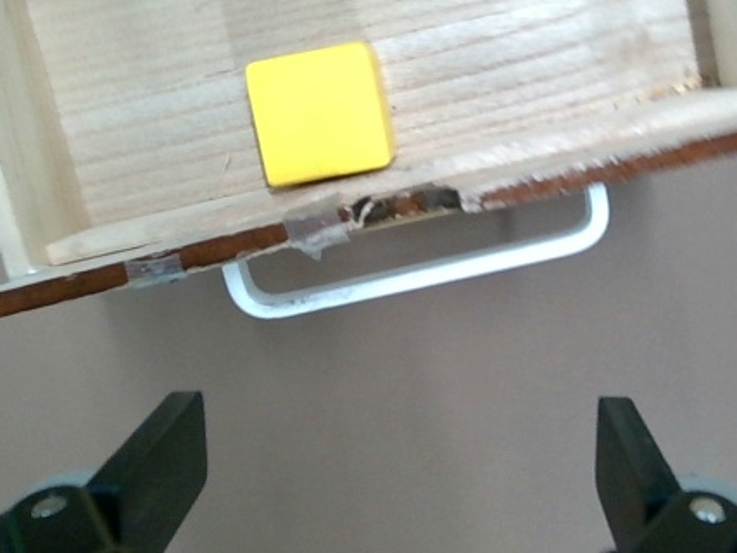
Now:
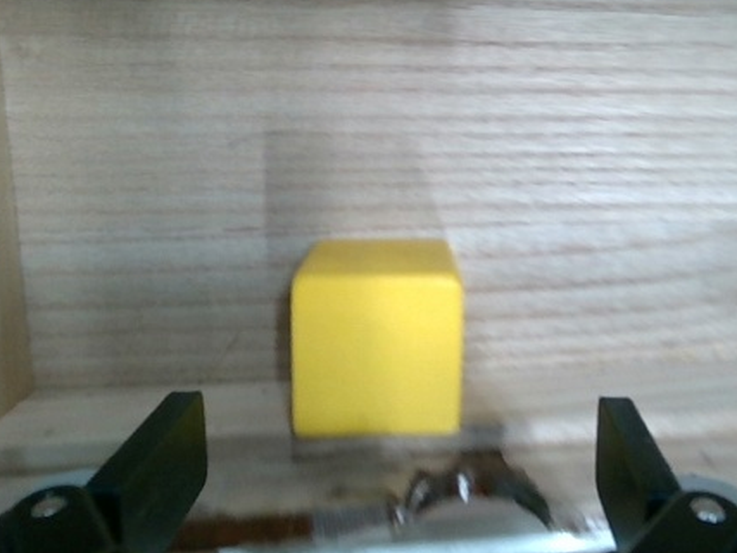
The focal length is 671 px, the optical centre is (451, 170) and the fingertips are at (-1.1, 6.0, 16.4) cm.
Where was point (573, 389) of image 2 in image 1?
[492, 141]
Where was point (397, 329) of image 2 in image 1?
[326, 94]
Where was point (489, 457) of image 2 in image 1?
[422, 185]
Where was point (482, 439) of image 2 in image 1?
[418, 178]
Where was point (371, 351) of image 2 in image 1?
[311, 113]
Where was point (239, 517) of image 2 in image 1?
[232, 232]
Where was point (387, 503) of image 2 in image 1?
[340, 212]
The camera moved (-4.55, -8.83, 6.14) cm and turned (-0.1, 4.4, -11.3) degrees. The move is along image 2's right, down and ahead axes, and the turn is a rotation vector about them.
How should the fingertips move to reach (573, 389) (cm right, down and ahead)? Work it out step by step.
Match in image 1: (492, 141)
Lens distortion: small
Corrected for the turn = (492, 141) rotated by (0.1, -4.4, 11.3) degrees = (446, 143)
Parallax in y = 143 − 389 = -246 px
Pixels from centre = 143 − 170 = -27 px
Depth = (focal length × move down − pixels from centre × move ahead) ÷ parallax = (671 × (-8.83) − (-27) × 6.14) ÷ (-246) = (-5924.93 − (-165.78)) ÷ (-246) = -5759.15 ÷ (-246) = 23.4 cm
Right of the camera = (x − centre x) × depth ÷ focal length = (573 − 451) × 23.4 ÷ 671 = 4.3 cm
Down from the camera = (y − centre y) × depth ÷ focal length = (389 − 170) × 23.4 ÷ 671 = 7.6 cm
From the fingertips = (right, down, depth) − fingertips = (4.3, 7.6, 23.4) − (-1.1, 6.0, 16.4) = (5.4, 1.6, 7.0) cm
Would the fingertips close on that exact spot? no
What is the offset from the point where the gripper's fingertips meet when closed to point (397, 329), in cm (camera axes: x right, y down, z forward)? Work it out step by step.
Match in image 1: (326, 94)
Lens distortion: small
Corrected for the turn = (326, 94) rotated by (0.1, -4.4, 11.3) degrees = (290, 63)
Parallax in y = 63 − 329 = -266 px
Pixels from centre = 63 − 170 = -107 px
Depth = (focal length × move down − pixels from centre × move ahead) ÷ parallax = (671 × (-8.83) − (-107) × 6.14) ÷ (-266) = (-5924.93 − (-656.98)) ÷ (-266) = -5267.95 ÷ (-266) = 19.8 cm
Right of the camera = (x − centre x) × depth ÷ focal length = (397 − 451) × 19.8 ÷ 671 = -1.6 cm
Down from the camera = (y − centre y) × depth ÷ focal length = (329 − 170) × 19.8 ÷ 671 = 4.7 cm
From the fingertips = (right, down, depth) − fingertips = (-1.6, 4.7, 19.8) − (-1.1, 6.0, 16.4) = (-0.5, -1.3, 3.4) cm
Would the fingertips close on that exact spot? no
